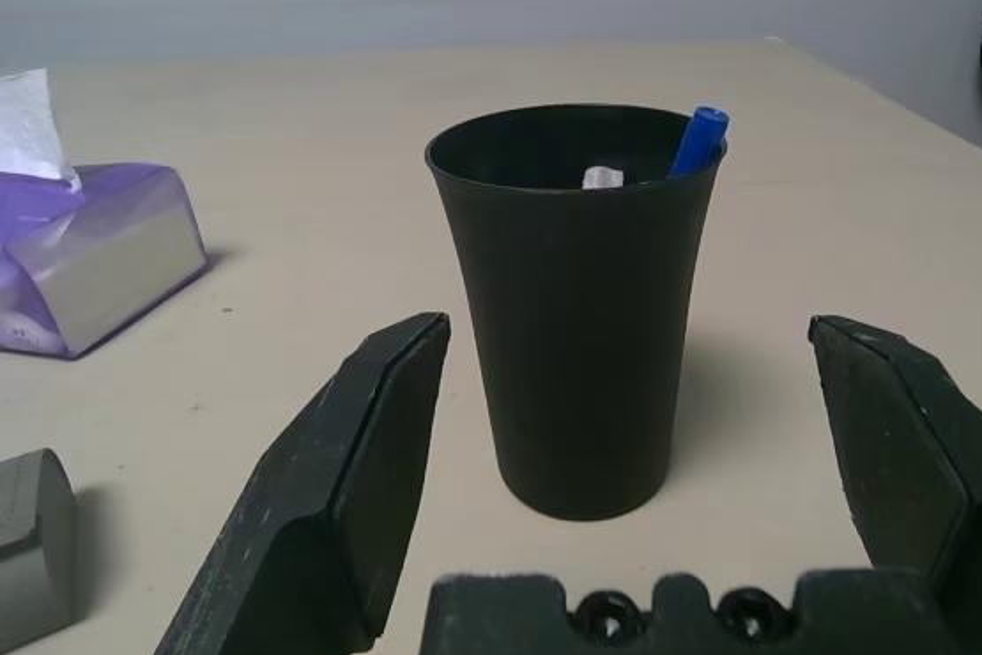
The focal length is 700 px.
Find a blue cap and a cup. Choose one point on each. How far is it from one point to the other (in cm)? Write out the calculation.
Blue cap: at (699, 137), depth ≈ 18.6 cm
Cup: at (577, 307), depth ≈ 18.2 cm
Difference in the image plane ≈ 5.6 cm
Depth difference = 18.6 − 18.2 = 0.4 cm
Total distance = √(difference in the image plane² + depth difference²) = √(5.6² + 0.4²) = 5.6 cm
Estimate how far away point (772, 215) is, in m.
0.437
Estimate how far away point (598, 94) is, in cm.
74.4
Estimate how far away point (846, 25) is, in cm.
140.8
